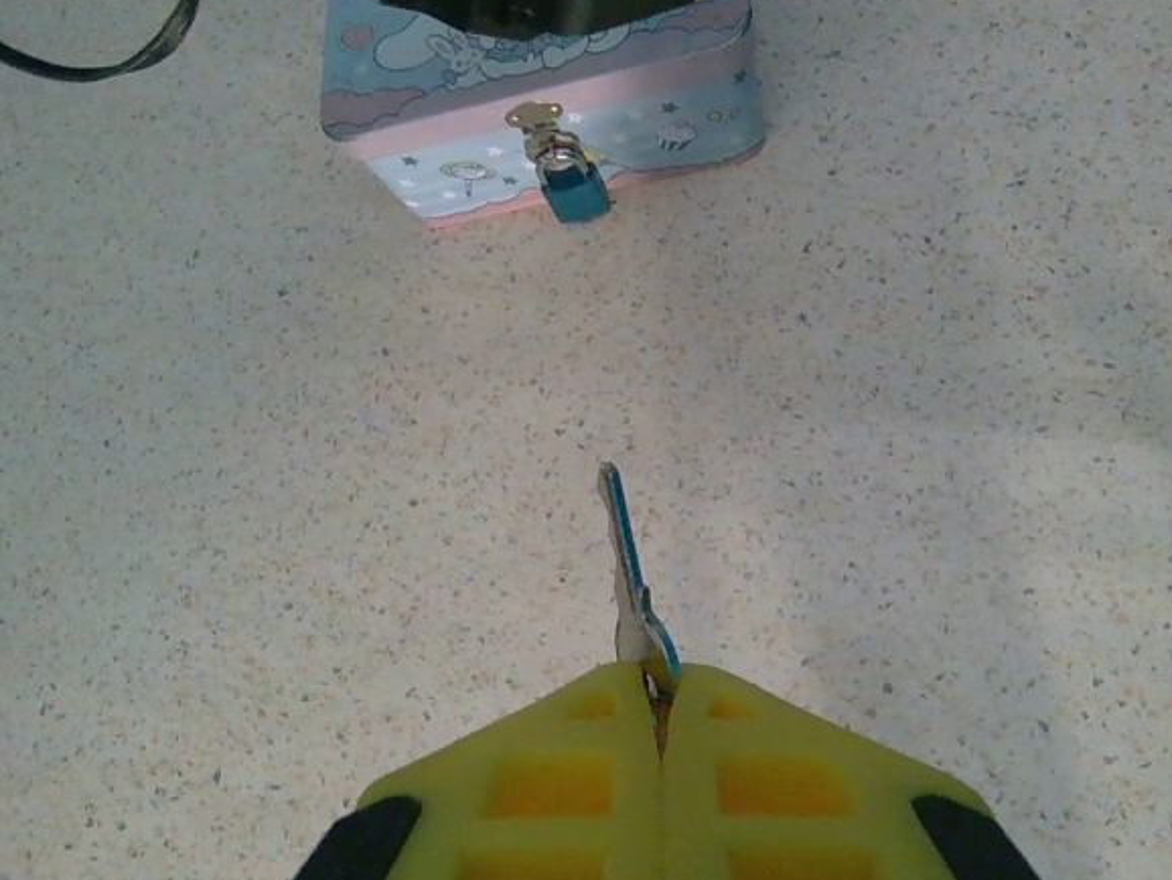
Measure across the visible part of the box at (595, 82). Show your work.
True size ≈ 16.9 cm
Opposite edges: (324, 122), (751, 59)
Apparent size = √((751 − 324)² + (122 − 59)²) = 432 px
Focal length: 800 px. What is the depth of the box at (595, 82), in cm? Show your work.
Distance from the camera = focal length × true size ÷ apparent size = 800 × 16.9 ÷ 432 = 31.3 cm
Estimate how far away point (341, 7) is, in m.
0.331
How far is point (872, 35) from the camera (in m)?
0.353
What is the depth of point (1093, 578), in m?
0.271
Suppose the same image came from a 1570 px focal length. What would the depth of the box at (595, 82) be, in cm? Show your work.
Distance from the camera = focal length × true size ÷ apparent size = 1570 × 16.9 ÷ 432 = 61.4 cm
